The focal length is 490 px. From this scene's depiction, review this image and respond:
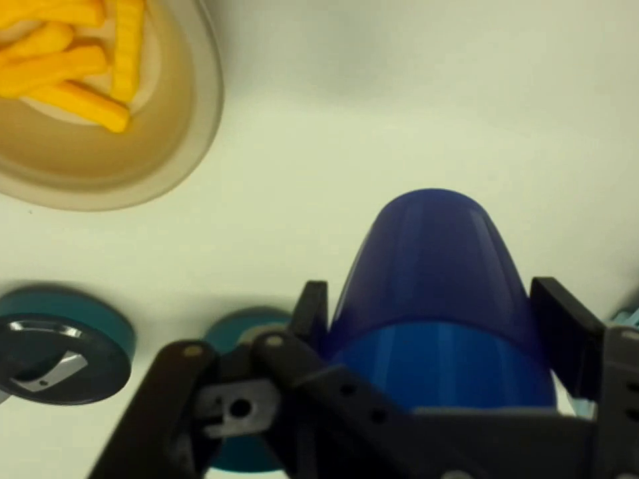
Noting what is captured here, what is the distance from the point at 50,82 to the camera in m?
0.24

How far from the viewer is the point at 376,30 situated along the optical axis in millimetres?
256

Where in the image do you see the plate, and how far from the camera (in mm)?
[102, 189], 264 mm

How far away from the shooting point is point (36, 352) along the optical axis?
36.4 centimetres

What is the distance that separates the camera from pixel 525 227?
0.36m

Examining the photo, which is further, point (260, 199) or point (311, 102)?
point (260, 199)

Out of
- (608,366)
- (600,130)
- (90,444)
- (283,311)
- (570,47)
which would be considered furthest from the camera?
(90,444)

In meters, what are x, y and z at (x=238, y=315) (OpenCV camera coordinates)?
(-0.066, 0.061, 0.399)

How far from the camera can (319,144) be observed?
0.30 meters

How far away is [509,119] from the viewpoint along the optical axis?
298 mm

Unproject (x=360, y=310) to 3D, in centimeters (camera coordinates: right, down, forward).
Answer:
(1.2, 2.1, 14.2)

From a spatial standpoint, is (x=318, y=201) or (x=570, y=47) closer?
(x=570, y=47)

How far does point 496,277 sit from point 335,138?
6.74 inches

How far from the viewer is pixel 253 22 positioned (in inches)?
9.82

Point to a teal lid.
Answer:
[52, 358]

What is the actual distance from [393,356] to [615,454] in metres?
0.06

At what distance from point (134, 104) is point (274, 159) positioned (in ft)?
0.28

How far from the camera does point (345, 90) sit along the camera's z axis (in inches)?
10.89

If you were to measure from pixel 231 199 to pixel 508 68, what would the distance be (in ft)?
0.61

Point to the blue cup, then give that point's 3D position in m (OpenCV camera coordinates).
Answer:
(431, 267), at (0.034, 0.008, 0.146)
